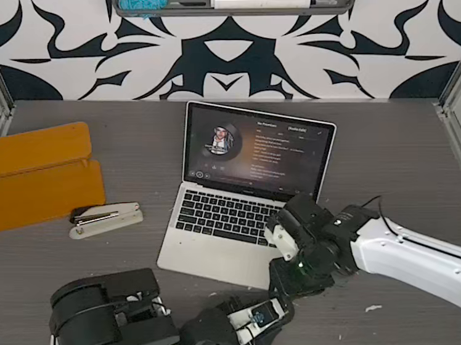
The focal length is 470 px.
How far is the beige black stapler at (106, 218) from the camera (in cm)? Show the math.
Edge pixels: (71, 223), (142, 214)
True size ≈ 14.8 cm
Size in pixels = √((142 − 71)² + (223 − 214)²) = 72 px
Depth = focal length × true size / size in pixels = 470 × 14.8 / 72 = 96.6 cm
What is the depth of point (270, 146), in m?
0.962
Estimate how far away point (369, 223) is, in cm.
61.9
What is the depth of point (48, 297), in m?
0.519
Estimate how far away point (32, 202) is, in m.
1.015
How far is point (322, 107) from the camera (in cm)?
123.9
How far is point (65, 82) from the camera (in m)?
1.208
